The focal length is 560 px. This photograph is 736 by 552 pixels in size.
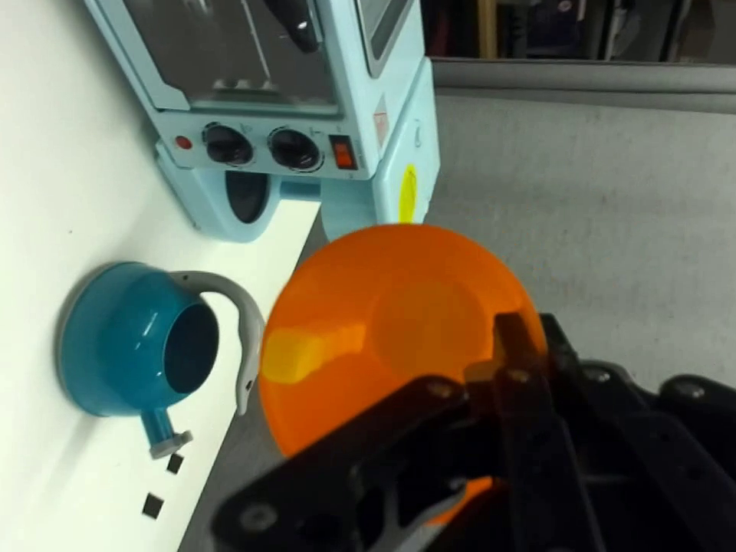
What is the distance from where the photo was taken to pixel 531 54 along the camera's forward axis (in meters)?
3.682

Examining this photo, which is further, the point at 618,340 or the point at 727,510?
the point at 618,340

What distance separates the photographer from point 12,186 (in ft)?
1.266

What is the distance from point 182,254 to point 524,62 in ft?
3.955

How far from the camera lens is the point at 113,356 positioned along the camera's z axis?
43.6 centimetres

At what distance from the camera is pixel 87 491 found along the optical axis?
485 millimetres

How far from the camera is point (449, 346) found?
0.175 m

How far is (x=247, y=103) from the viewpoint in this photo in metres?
0.436

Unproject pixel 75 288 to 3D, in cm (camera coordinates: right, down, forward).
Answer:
(-21.9, 1.0, 44.7)

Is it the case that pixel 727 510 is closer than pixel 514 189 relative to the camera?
Yes

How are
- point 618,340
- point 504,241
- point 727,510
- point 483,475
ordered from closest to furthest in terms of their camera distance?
point 727,510
point 483,475
point 618,340
point 504,241

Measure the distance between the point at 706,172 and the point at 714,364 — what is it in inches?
17.30

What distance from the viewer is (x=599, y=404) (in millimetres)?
112

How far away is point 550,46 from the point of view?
142.07 inches

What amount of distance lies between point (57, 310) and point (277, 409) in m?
0.334

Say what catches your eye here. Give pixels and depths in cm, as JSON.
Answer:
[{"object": "fries", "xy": [297, 354], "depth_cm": 17.1}]

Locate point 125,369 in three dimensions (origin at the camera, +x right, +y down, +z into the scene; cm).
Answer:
(-18.0, 7.0, 43.9)

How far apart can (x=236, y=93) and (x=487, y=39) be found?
3357mm
